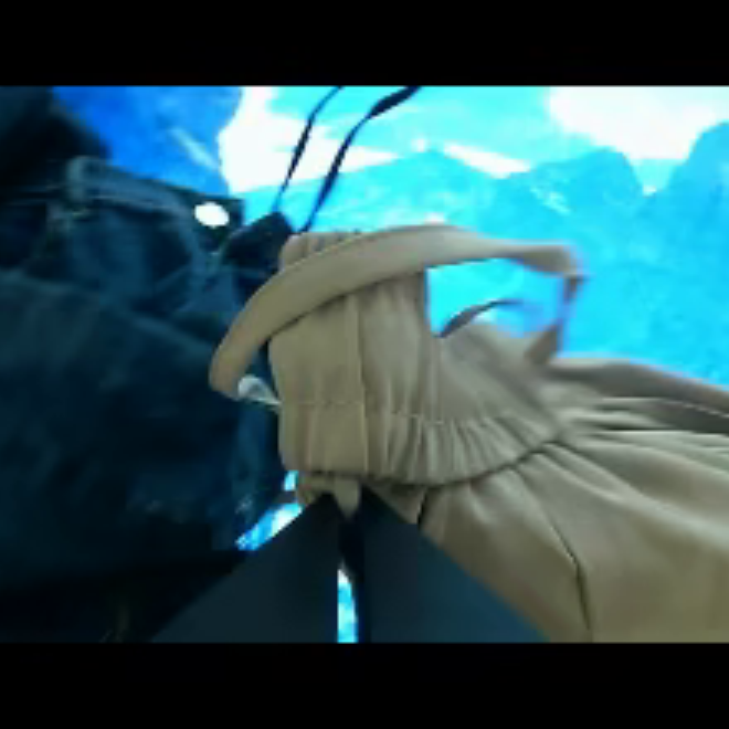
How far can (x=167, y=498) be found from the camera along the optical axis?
1.108 ft

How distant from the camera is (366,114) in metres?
0.519

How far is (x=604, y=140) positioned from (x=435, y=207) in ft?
0.374

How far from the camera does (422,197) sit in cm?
50.1

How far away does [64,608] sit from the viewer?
338mm

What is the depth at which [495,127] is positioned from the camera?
51.2cm

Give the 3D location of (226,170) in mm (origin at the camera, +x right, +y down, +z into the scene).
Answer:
(-89, -125, 512)

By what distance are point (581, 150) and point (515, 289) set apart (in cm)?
10.4

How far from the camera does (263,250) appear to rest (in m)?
0.468

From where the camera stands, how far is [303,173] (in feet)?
1.665

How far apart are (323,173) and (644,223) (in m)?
0.200

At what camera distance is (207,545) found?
35.9 cm

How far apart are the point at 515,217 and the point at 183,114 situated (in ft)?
0.748

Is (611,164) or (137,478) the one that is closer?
(137,478)

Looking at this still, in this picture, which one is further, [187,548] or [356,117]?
[356,117]

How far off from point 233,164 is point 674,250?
278mm

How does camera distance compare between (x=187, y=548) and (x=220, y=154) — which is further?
(x=220, y=154)

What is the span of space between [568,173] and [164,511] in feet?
1.060

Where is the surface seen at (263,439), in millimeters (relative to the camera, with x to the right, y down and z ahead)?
(-50, 37, 389)

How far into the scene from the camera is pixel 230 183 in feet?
1.671

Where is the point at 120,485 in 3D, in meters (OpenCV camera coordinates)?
(-0.100, 0.050, 0.323)
